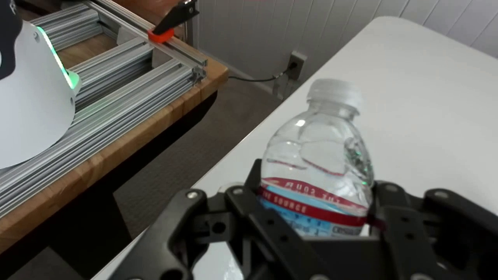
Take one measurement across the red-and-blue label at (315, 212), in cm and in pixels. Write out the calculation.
True size ~ 4.7 cm
Edges: (259, 191), (360, 230)
Apparent size = sqrt((360 - 259)**2 + (230 - 191)**2) = 108 px
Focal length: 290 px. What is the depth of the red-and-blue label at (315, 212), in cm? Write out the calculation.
Depth = focal length * true size / apparent size = 290 * 4.7 / 108 = 12.6 cm
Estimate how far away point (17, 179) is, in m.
0.285
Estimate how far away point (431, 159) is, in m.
0.375
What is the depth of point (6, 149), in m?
0.274
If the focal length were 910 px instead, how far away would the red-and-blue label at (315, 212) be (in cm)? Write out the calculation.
Depth = focal length * true size / apparent size = 910 * 4.7 / 108 = 39.6 cm
